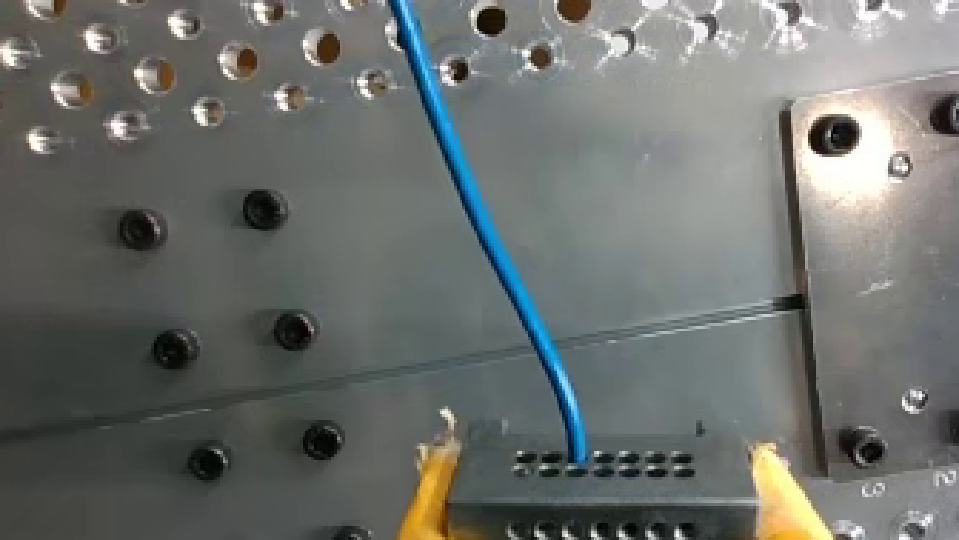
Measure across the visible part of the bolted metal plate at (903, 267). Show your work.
Physical span ≈ 9.8 cm
Opposite edges: (888, 83), (913, 465)
Apparent span = sqrt((913 - 888)^2 + (465 - 83)^2) = 383 px
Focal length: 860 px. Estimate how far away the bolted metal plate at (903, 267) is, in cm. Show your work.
Depth = focal length * physical span / apparent span = 860 * 9.8 / 383 = 22.0 cm
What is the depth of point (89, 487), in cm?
22.8
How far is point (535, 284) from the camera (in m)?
0.22
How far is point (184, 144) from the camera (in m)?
0.21
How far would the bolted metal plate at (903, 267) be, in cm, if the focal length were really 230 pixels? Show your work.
Depth = focal length * physical span / apparent span = 230 * 9.8 / 383 = 5.9 cm
